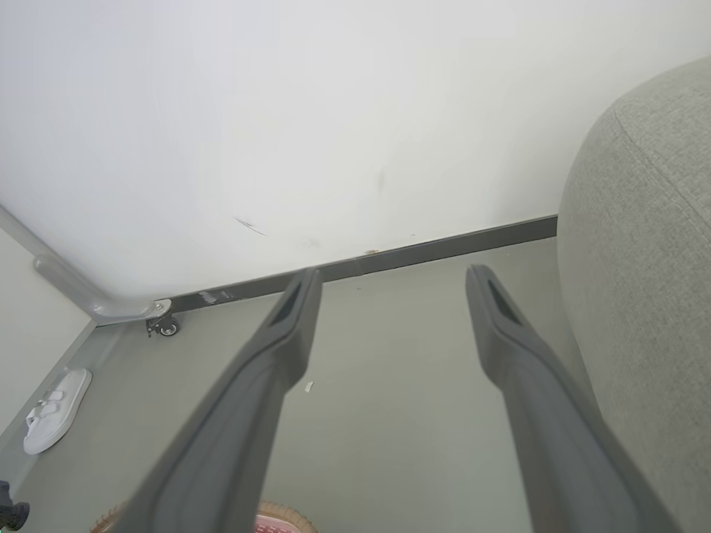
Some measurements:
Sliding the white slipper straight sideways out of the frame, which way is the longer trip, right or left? right
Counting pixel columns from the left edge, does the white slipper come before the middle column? yes
